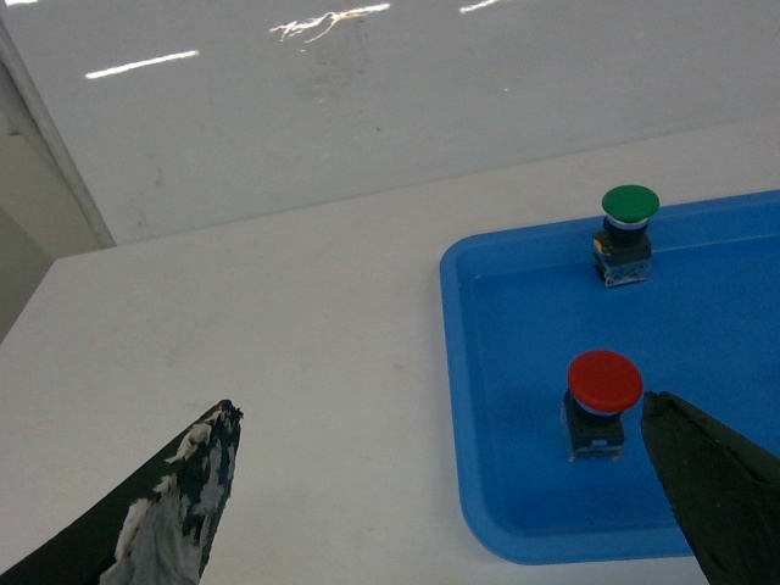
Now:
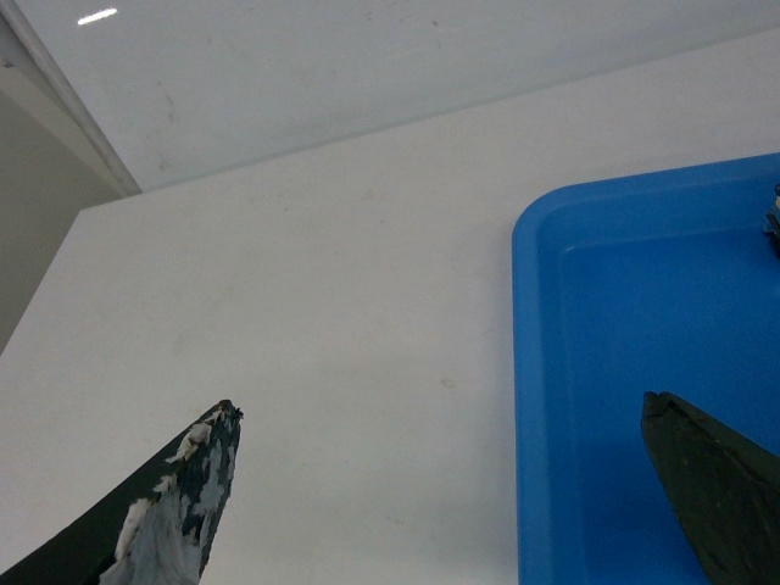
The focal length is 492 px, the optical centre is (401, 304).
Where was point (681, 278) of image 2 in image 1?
[548, 292]
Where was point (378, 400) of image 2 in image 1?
[348, 381]
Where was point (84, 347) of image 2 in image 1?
[75, 367]
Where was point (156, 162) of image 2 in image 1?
[135, 220]
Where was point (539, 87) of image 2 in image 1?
[451, 176]
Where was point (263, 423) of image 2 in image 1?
[256, 406]
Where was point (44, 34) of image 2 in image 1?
[55, 113]
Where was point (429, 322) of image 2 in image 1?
[383, 328]
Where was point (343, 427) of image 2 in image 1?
[322, 401]
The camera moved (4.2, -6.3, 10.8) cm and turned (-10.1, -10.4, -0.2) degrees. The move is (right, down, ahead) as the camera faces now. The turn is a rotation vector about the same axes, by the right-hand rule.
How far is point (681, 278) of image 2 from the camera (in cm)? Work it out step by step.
Match in image 1: (548, 292)
Lens distortion: small
Without the rotation = (548, 292) rotated by (10.1, 10.4, 0.2) degrees = (657, 200)
Parallax in y = 200 - 278 = -78 px
Pixels from centre = 200 - 304 = -104 px
Depth = (focal length · move down - pixels from centre · move ahead) / parallax = (492 · (-6.3) - (-104) · 10.8) / (-78) = (-3099.6 - (-1123.2)) / (-78) = -1976.4 / (-78) = 25.3 cm
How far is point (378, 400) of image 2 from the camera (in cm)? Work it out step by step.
Match in image 1: (348, 381)
Lens distortion: small
Without the rotation = (348, 381) rotated by (10.1, 10.4, 0.2) degrees = (438, 293)
Parallax in y = 293 - 400 = -107 px
Pixels from centre = 293 - 304 = -11 px
Depth = (focal length · move down - pixels from centre · move ahead) / parallax = (492 · (-6.3) - (-11) · 10.8) / (-107) = (-3099.6 - (-118.8)) / (-107) = -2980.8 / (-107) = 27.9 cm
